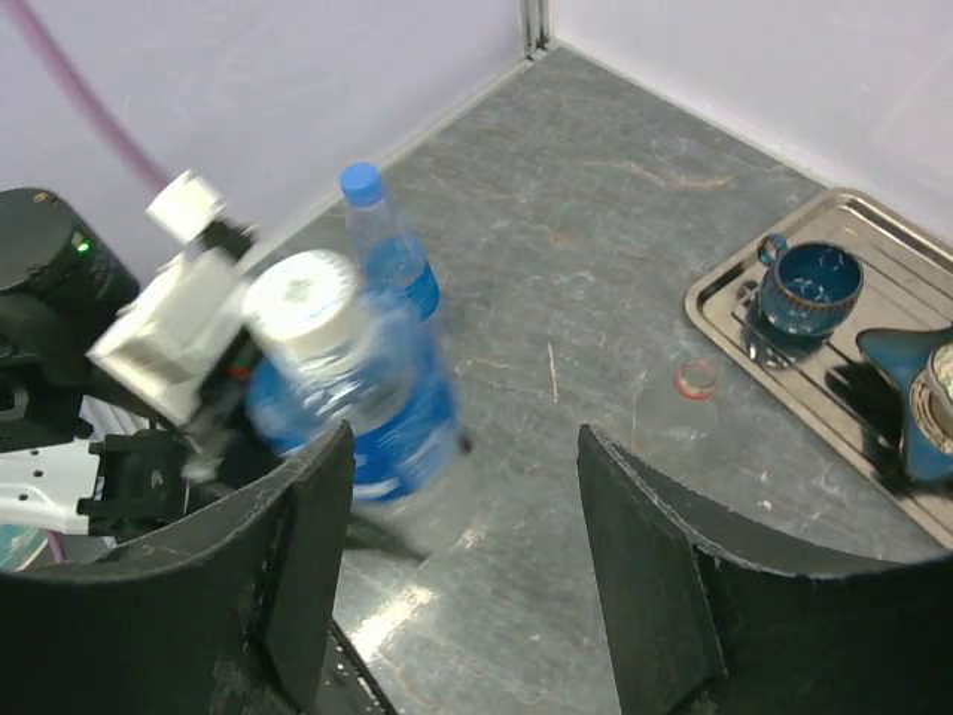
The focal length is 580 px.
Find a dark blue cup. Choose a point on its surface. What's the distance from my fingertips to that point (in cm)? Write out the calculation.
Where the fingertips would meet: pixel (466, 440), depth ≈ 14.9 cm
Dark blue cup: pixel (812, 283), depth ≈ 57.0 cm
Forward = object depth - fingertip depth = 57.0 - 14.9 = 42.1 cm
Right of the fingertips ≈ 33.6 cm
Down from the fingertips ≈ -9.5 cm
Straight-line distance = √(forward² + right² + down²) = √(42.1² + 33.6² + (-9.5)²) = 54.7 cm
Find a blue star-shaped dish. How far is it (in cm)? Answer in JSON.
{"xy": [898, 353], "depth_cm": 52.2}
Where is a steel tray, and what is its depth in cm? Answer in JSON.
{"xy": [825, 383], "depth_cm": 55.5}
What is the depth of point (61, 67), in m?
0.535
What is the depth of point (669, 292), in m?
0.628
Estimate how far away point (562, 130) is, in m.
0.769
